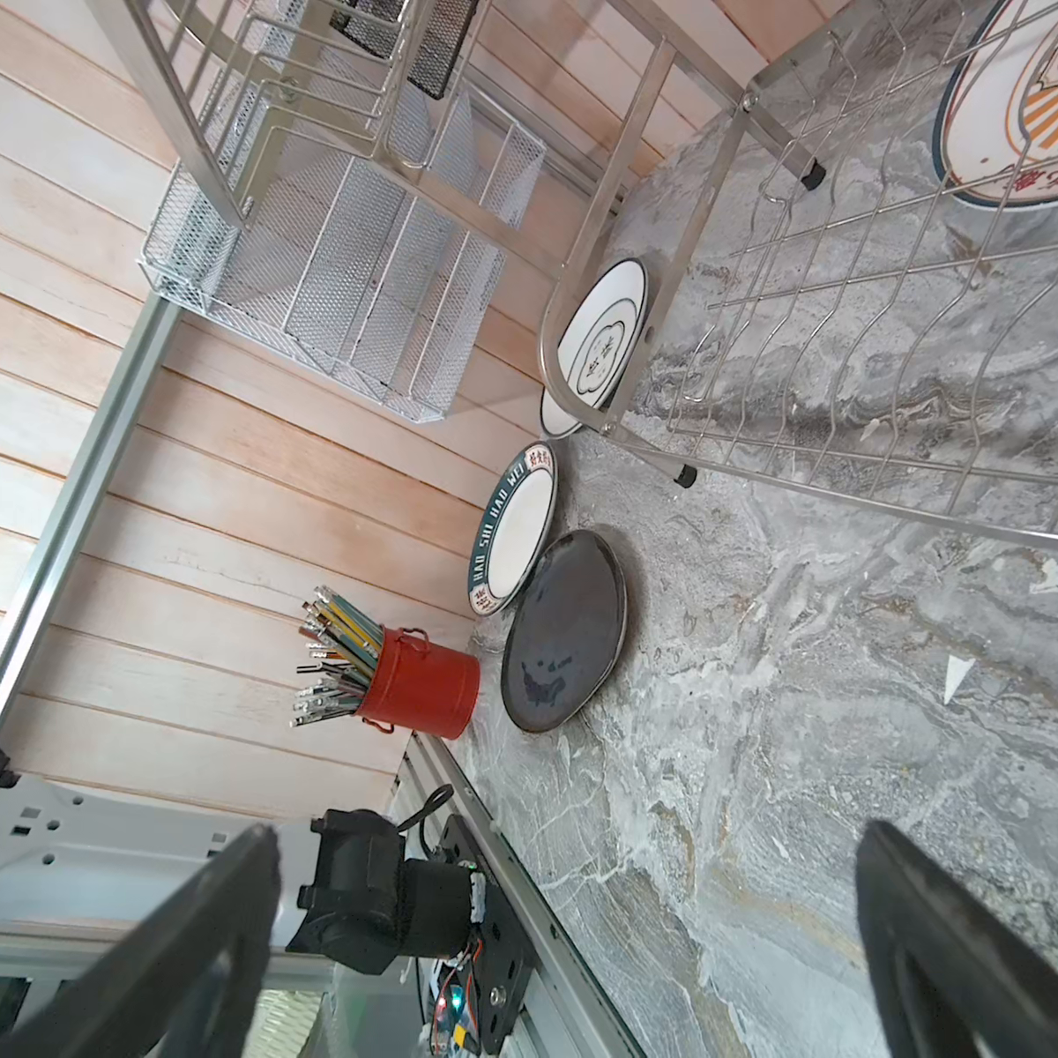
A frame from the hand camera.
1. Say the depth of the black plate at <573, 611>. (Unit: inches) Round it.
20 inches
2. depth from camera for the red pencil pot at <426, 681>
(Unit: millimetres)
625 millimetres
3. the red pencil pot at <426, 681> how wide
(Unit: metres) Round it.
0.11 metres
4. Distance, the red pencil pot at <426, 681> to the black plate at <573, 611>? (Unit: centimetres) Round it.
21 centimetres
